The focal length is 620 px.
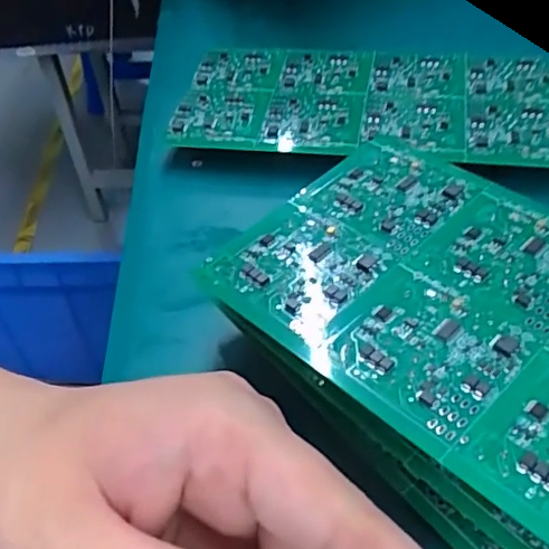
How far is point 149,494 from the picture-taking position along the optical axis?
15.5cm

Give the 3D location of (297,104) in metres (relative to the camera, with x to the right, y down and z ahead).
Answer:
(0.013, -0.096, 0.359)

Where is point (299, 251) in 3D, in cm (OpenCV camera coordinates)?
(0.9, -0.9, 23.1)

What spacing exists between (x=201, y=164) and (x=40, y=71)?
1303 mm

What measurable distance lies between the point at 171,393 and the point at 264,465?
34 mm

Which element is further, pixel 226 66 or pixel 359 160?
pixel 226 66

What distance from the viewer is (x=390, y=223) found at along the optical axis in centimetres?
23.7

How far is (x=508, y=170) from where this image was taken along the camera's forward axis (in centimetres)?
31.7

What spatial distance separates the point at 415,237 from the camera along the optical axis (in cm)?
23.2

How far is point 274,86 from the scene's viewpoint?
1.222 feet

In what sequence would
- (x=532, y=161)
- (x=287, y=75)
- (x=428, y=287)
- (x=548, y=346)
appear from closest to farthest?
(x=548, y=346) < (x=428, y=287) < (x=532, y=161) < (x=287, y=75)

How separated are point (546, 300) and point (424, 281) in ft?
0.128

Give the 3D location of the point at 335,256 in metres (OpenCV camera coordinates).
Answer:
(0.022, -0.006, 0.226)

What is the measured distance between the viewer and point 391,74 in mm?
367

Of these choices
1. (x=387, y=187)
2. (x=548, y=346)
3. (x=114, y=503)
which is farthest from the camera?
(x=387, y=187)

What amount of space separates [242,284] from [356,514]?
3.93 inches

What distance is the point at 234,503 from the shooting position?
155 millimetres

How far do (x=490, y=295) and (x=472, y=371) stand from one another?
3.2cm

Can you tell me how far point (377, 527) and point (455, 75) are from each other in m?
0.293

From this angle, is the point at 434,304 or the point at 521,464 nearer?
the point at 521,464

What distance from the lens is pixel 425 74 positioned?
0.368 metres

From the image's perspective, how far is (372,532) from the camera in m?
0.143

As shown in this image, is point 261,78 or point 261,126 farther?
point 261,78
